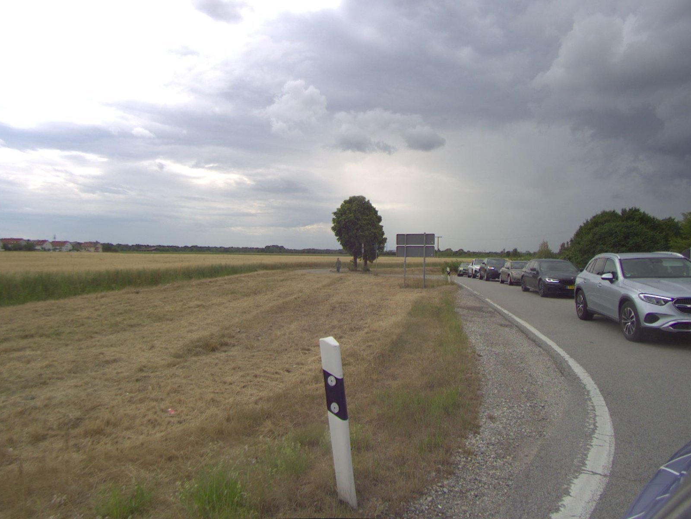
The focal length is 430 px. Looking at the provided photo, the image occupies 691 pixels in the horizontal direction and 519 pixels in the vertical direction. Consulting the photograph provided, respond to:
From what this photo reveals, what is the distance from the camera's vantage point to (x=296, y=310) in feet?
41.5

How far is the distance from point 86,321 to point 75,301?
172 inches

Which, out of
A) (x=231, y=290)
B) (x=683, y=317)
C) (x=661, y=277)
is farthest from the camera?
(x=231, y=290)

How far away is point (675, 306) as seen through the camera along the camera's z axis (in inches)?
294

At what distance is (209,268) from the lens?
3082cm

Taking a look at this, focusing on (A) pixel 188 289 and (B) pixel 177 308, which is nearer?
(B) pixel 177 308

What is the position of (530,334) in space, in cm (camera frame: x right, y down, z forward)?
(381, 148, 902)

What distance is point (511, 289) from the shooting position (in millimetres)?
20206

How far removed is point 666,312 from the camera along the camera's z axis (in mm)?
7507

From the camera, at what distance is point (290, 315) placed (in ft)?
38.0

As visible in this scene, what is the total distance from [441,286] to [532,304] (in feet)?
28.5

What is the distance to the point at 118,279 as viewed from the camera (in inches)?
783

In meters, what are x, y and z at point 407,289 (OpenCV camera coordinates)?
(3.01, 1.42, 20.94)

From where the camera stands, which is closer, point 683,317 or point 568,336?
point 683,317

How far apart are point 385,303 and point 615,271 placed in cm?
694

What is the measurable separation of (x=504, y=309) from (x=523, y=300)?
2.94 meters

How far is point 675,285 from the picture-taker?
7.61 m

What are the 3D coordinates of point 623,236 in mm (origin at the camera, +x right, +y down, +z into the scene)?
(28612, -2313, 45256)

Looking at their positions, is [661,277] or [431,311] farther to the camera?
[431,311]

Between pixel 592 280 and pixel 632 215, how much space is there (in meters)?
52.3

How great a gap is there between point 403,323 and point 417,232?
1453 cm

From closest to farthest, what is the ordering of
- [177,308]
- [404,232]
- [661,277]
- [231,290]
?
[661,277] → [177,308] → [231,290] → [404,232]

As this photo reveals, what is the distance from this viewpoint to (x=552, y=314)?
38.8ft
